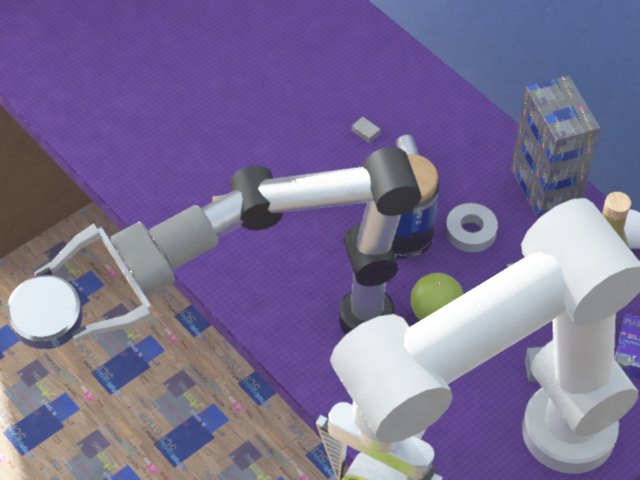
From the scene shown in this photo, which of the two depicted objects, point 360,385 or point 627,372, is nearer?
point 360,385

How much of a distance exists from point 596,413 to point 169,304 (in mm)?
1338

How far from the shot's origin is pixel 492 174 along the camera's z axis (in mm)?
2090

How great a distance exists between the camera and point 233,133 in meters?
2.130

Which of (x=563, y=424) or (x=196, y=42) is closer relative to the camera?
(x=563, y=424)

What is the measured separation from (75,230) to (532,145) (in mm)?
1281

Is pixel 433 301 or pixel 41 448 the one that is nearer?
pixel 433 301

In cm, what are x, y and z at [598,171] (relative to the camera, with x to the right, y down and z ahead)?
(50.4, -12.4, 265.1)

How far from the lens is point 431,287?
1.898 metres

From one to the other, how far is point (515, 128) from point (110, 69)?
2.004 ft

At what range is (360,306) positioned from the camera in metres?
1.877

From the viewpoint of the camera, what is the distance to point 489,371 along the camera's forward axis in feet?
6.229

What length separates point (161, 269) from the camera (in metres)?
1.741

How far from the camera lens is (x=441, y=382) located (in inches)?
57.22

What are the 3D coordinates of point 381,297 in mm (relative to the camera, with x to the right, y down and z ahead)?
(79, 73, 1870)

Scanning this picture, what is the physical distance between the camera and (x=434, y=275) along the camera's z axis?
1.914 metres

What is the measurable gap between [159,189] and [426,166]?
39.6 cm
